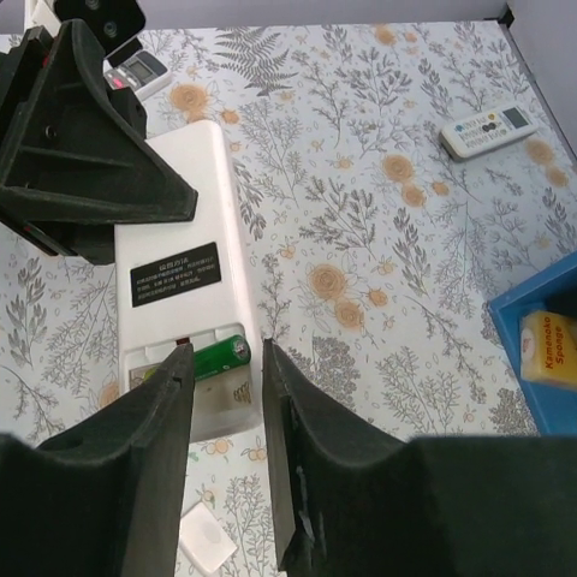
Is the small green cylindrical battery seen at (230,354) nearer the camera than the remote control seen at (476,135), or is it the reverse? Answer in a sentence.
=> Weighing the small green cylindrical battery seen at (230,354) against the remote control seen at (476,135) for camera distance, the nearer is the small green cylindrical battery.
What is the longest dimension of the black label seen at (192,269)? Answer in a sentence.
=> The physical length of the black label seen at (192,269) comes to roughly 3.6 centimeters.
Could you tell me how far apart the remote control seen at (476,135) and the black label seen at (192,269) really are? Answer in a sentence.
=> From the remote control seen at (476,135) to the black label seen at (192,269) it is 53.4 centimeters.
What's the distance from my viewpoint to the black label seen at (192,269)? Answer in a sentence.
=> In this image, the depth of the black label seen at (192,269) is roughly 17.7 centimeters.
